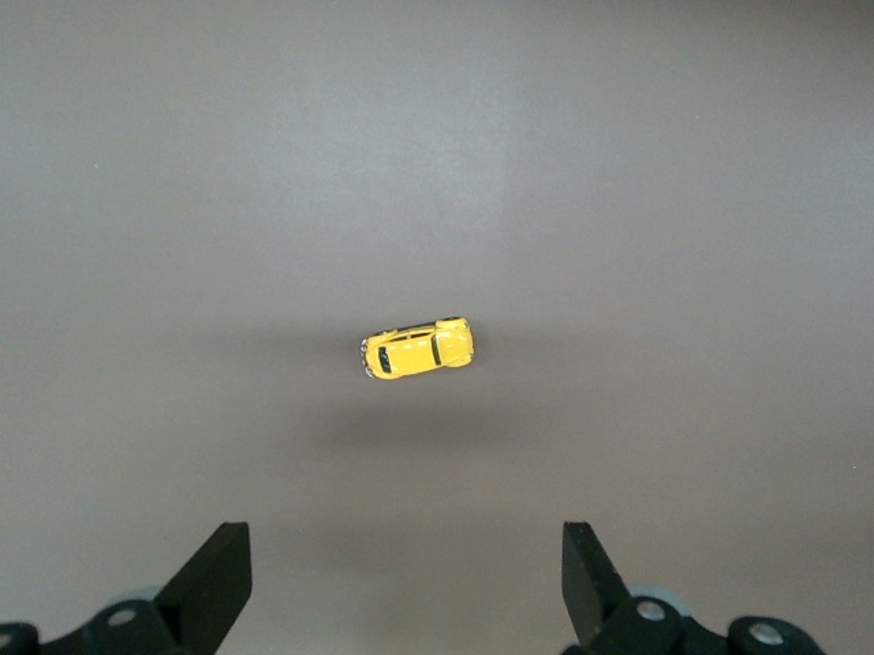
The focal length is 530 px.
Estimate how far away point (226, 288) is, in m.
0.514
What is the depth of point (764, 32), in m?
0.492
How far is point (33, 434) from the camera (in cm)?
53.1
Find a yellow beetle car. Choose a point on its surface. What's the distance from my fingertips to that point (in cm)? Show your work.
Where the fingertips would meet: pixel (408, 533), depth ≈ 16.4 cm
Yellow beetle car: pixel (417, 348), depth ≈ 49.6 cm
Forward = object depth − fingertip depth = 49.6 − 16.4 = 33.2 cm
Right of the fingertips ≈ -1.2 cm
Down from the fingertips ≈ -4.8 cm
Distance = √(forward² + right² + down²) = √(33.2² + (-1.2)² + (-4.8)²) = 33.6 cm
